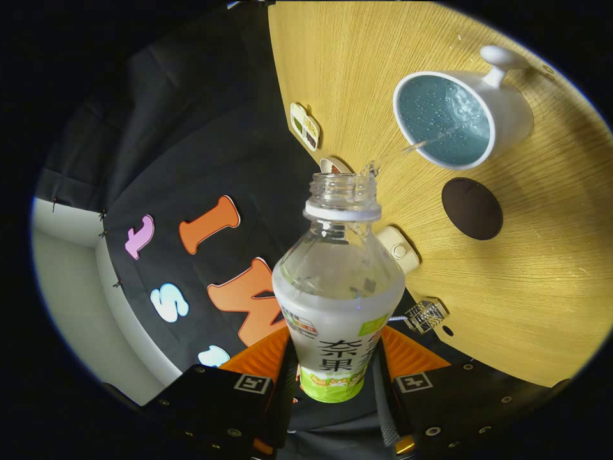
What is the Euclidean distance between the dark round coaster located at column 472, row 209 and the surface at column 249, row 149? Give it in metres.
0.837 metres
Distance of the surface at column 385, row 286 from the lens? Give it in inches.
3.1 inches
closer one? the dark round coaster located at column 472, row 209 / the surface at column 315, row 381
The surface at column 315, row 381
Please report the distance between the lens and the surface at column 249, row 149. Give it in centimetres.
81.2 centimetres
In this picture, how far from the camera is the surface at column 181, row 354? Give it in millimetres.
716 millimetres
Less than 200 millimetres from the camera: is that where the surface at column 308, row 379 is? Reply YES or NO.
YES
